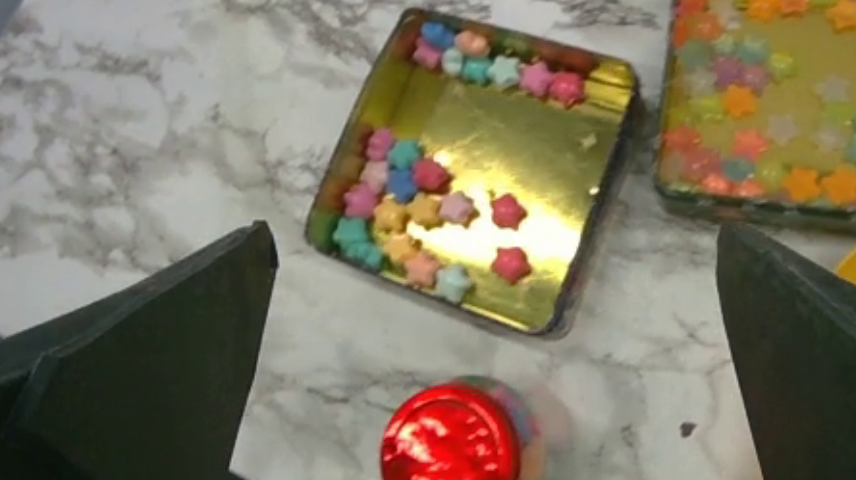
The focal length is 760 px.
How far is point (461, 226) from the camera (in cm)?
50.0
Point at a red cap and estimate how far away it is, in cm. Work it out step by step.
Position in the image: (452, 453)
Edge pixels: (380, 458), (521, 458)
Span in pixels = 521 - 380 = 141 px
True span ≈ 6.3 cm
Distance from the camera = focal length × true span / span in pixels = 760 × 6.3 / 141 = 34.0 cm
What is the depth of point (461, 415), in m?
0.337
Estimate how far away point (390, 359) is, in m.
0.485
